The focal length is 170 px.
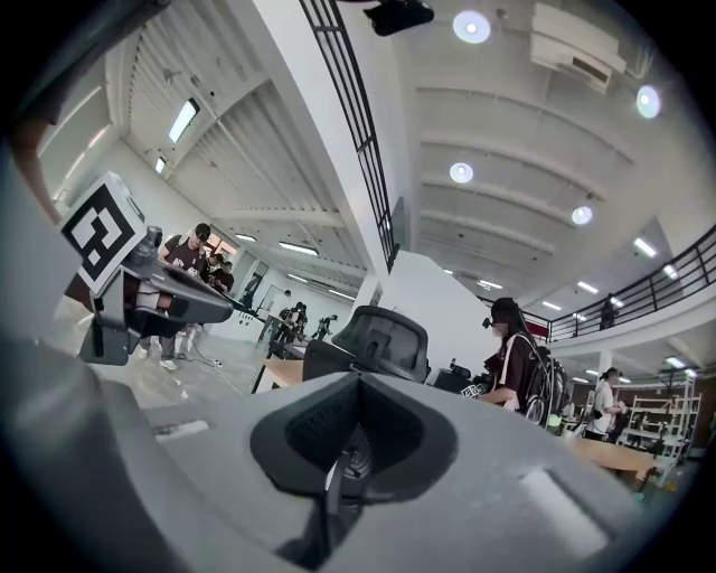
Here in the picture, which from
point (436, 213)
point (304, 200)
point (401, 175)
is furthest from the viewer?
point (436, 213)

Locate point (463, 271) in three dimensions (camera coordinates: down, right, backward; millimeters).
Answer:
(-791, 5536, -8173)

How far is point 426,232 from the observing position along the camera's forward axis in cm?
701.0

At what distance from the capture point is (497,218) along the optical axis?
4717 millimetres

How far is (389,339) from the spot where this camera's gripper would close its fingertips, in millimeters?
395

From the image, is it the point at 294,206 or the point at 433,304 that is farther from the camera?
the point at 433,304

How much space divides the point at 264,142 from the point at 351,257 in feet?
8.780

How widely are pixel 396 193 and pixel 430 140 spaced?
6.110 ft

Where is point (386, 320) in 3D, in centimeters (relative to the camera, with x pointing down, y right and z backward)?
(10.8, 8.2, -51.6)

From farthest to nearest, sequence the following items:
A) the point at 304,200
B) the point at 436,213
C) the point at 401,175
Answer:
the point at 436,213, the point at 401,175, the point at 304,200

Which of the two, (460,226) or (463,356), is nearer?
(463,356)

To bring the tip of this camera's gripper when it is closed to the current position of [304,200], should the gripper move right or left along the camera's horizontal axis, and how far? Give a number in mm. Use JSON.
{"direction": "left", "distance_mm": 837}

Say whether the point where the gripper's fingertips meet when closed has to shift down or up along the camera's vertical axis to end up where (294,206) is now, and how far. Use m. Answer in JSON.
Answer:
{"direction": "up", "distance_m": 1.379}

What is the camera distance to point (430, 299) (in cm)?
381.7

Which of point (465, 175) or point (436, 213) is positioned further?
point (436, 213)

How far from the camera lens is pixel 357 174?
1648 millimetres

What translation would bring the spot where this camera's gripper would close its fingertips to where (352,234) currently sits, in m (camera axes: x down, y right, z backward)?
(-0.776, -0.097, -2.182)

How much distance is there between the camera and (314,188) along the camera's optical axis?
78.94 inches

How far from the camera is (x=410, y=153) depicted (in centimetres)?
312.1

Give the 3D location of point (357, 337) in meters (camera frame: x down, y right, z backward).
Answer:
(0.164, -0.009, -0.524)

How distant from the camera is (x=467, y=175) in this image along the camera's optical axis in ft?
9.650

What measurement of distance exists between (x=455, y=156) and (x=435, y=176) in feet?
3.132

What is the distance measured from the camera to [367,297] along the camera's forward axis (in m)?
3.372

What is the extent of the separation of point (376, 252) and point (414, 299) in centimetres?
169.8

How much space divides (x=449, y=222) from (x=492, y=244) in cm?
212.2

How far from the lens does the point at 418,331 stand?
0.503m

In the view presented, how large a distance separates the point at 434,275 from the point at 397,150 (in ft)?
9.987
